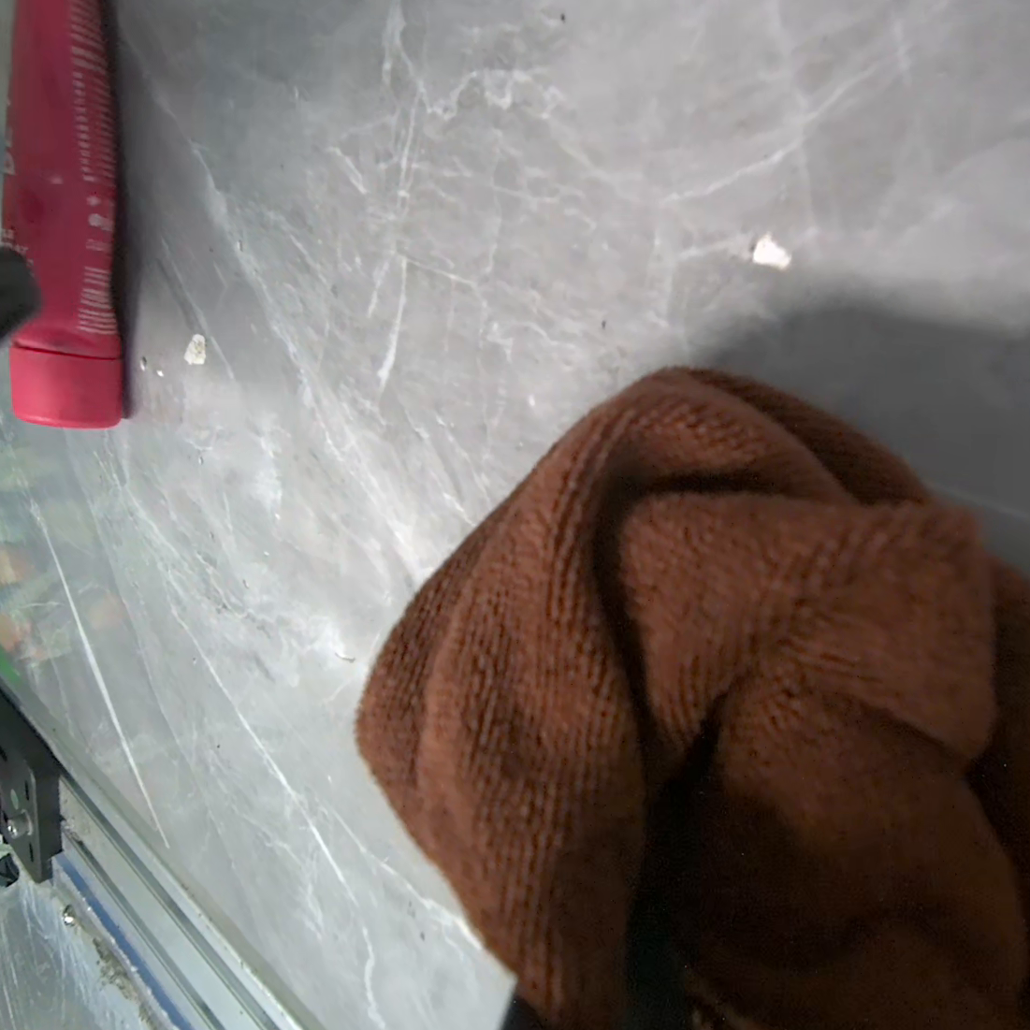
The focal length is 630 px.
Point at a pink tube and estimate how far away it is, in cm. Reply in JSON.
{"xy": [66, 365], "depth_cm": 19.8}
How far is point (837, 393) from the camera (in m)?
0.093
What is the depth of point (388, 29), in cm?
13.2
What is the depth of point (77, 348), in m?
0.199
